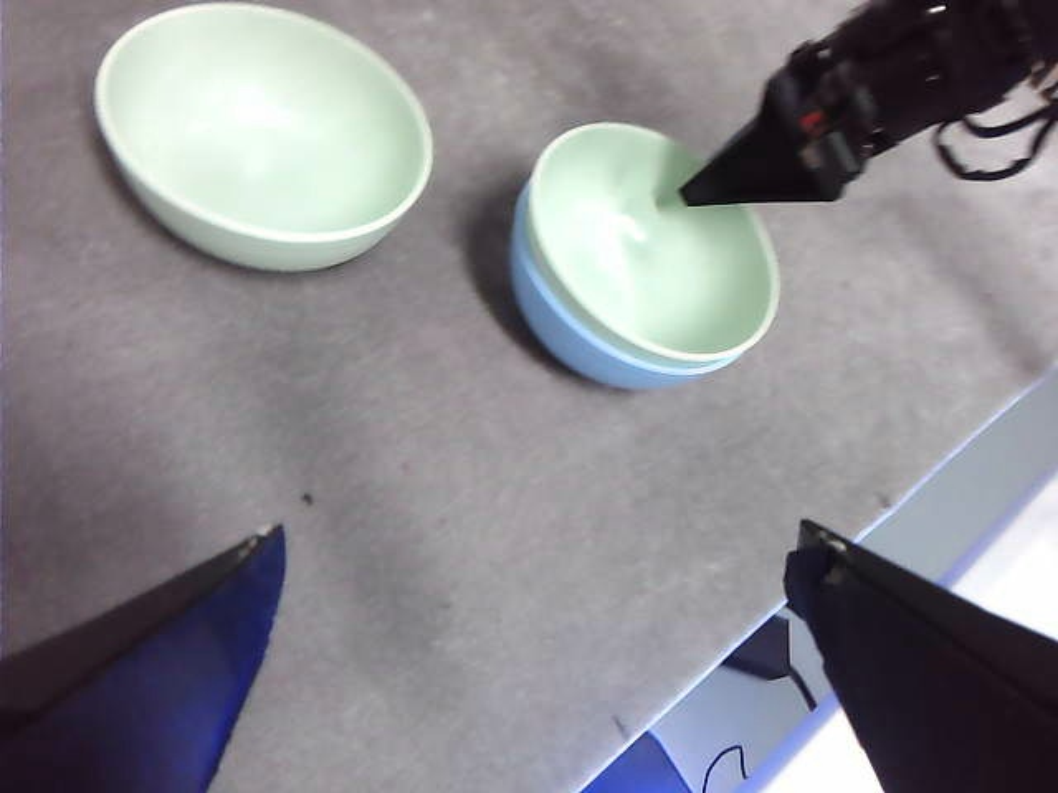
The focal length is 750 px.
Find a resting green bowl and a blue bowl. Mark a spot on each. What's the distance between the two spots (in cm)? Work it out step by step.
Resting green bowl: at (673, 281), depth ~ 42.9 cm
Blue bowl: at (556, 326), depth ~ 35.4 cm
Difference across the image ~ 7.6 cm
Depth difference = 42.9 - 35.4 = 7.5 cm
Total distance = sqrt(difference across the image**2 + depth difference**2) = sqrt(7.6**2 + 7.5**2) = 10.7 cm
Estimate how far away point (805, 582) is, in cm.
12.6
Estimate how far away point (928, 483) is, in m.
0.476
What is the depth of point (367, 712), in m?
0.281
